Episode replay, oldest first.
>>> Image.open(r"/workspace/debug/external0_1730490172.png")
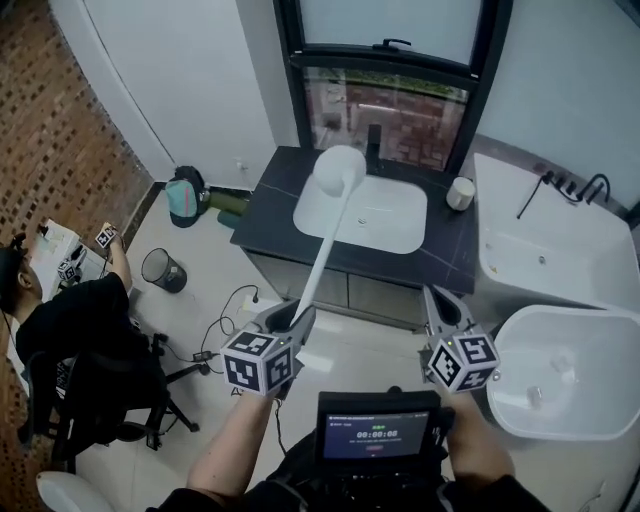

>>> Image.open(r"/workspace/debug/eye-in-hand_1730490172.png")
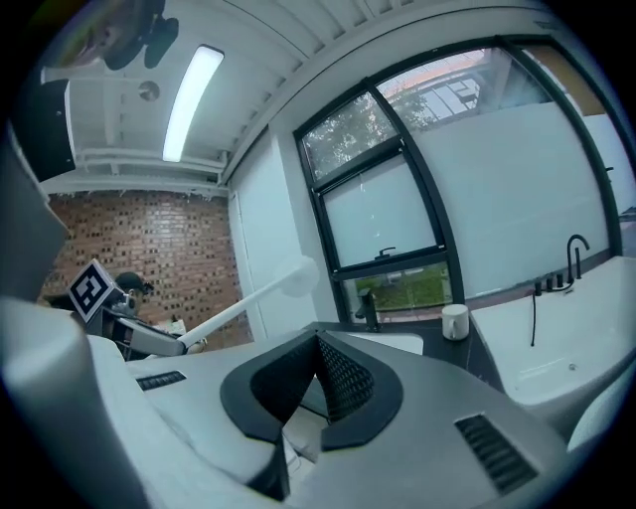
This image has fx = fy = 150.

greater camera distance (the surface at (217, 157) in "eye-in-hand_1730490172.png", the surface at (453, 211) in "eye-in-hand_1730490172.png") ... The surface at (217, 157) in "eye-in-hand_1730490172.png".
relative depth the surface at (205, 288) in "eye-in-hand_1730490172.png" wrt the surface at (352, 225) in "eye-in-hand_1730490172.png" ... 0.68 m.
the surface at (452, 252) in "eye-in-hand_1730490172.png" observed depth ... 1.27 m.
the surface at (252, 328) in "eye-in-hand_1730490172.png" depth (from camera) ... 3.14 m.
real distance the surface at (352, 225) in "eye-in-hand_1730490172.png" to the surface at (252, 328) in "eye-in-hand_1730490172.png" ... 3.10 m.
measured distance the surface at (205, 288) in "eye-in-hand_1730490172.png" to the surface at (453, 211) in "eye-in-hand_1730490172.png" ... 4.32 m.
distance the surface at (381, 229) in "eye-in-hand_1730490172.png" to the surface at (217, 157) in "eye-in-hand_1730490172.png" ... 4.06 m.
